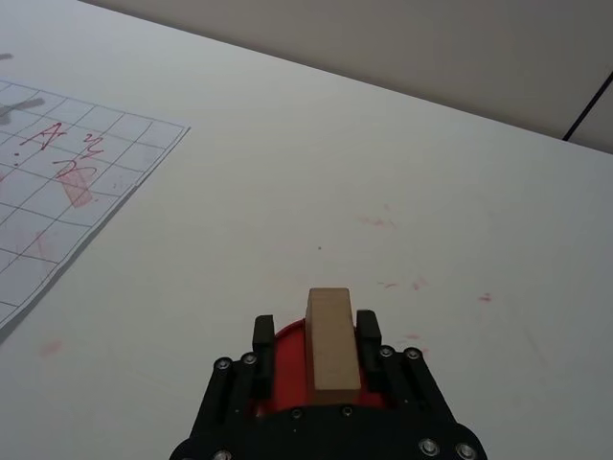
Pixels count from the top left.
the spot at (565, 87) z distance from camera = 364 mm.
camera range to the small pale wooden block stamp at (331, 336) = 151 mm.
less depth (the spot at (84, 135) vs the spot at (381, 369)) = The spot at (381, 369).
the spot at (465, 377) camera range = 191 mm.
3D dist the small pale wooden block stamp at (331, 336) to the spot at (84, 135) = 234 mm.
